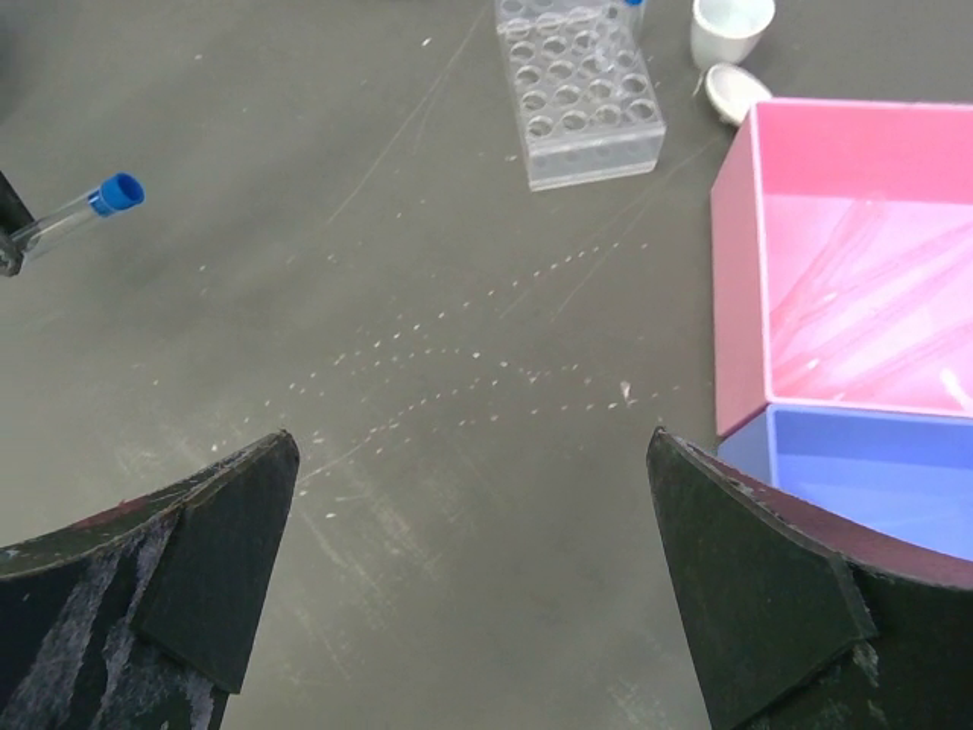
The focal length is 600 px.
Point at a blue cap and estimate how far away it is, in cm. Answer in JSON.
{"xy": [119, 193], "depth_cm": 23.4}
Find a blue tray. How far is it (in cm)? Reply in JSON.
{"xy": [893, 472], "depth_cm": 28.4}
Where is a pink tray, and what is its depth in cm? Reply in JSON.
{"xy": [843, 201], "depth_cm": 33.3}
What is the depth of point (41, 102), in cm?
40.6
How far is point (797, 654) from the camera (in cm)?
8.1
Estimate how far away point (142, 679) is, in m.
0.083
